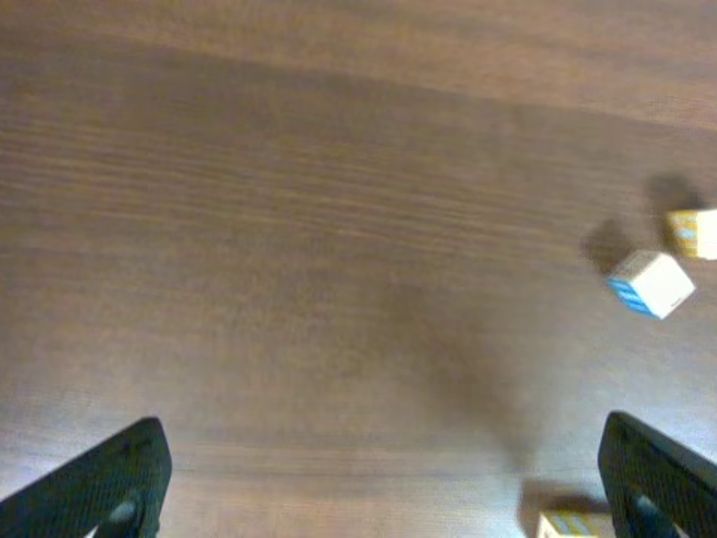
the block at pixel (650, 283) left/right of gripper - right
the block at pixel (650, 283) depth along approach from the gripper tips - 8.0 in
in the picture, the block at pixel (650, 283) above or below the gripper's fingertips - above
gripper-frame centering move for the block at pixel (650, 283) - right: 6.6 in, then down: 2.8 in
